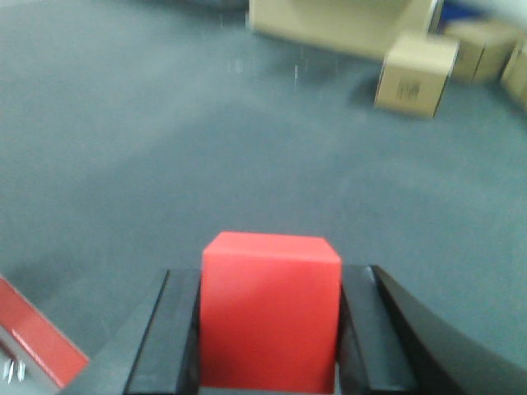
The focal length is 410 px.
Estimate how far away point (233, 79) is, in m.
0.849
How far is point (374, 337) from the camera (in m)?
0.090
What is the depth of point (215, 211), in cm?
54.1
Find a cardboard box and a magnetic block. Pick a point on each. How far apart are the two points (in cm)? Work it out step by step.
Cardboard box: pixel (417, 66), depth ≈ 71.6 cm
Magnetic block: pixel (272, 285), depth ≈ 10.1 cm
Difference in the image plane ≈ 35.3 cm
Depth difference = 71.6 - 10.1 = 61.5 cm
Straight-line distance = √(difference in the image plane² + depth difference²) = √(35.3² + 61.5²) = 70.9 cm
